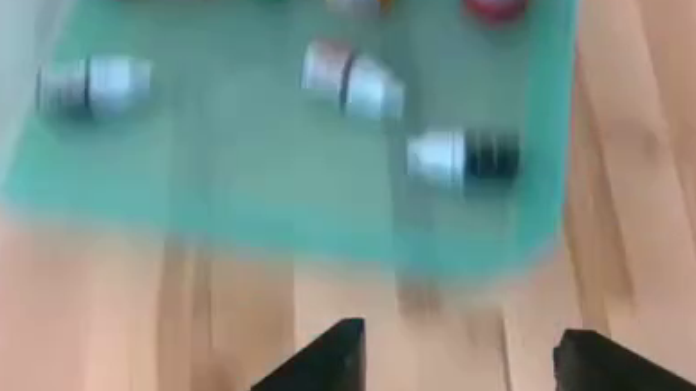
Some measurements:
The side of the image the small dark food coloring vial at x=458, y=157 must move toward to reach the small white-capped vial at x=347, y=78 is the left.
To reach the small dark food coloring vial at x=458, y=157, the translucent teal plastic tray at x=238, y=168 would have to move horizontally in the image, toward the right.
